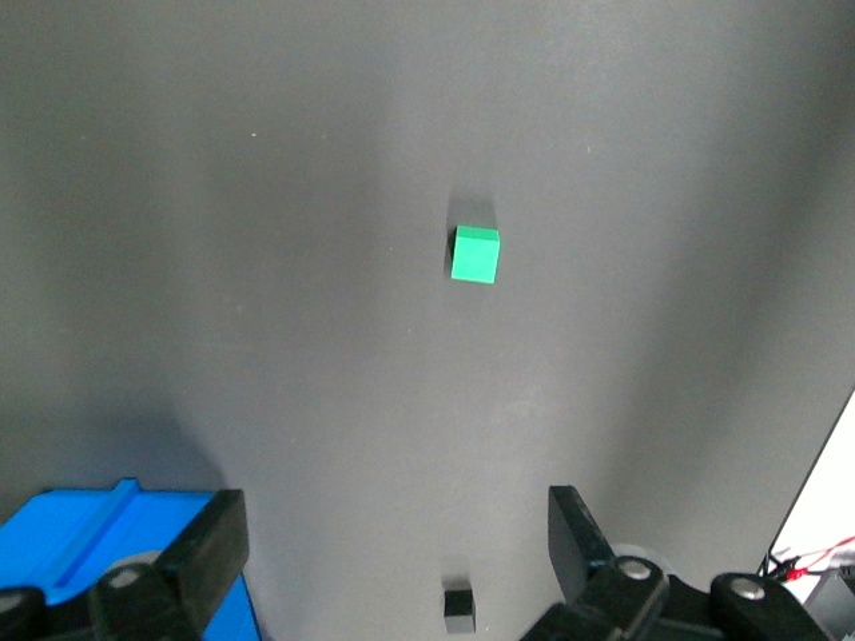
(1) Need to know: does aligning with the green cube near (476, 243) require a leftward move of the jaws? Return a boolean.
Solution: False
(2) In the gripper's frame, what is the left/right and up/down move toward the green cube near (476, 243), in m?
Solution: Right 0.046 m / up 0.106 m.
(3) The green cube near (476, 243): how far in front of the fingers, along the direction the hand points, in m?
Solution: Roughly 0.264 m.
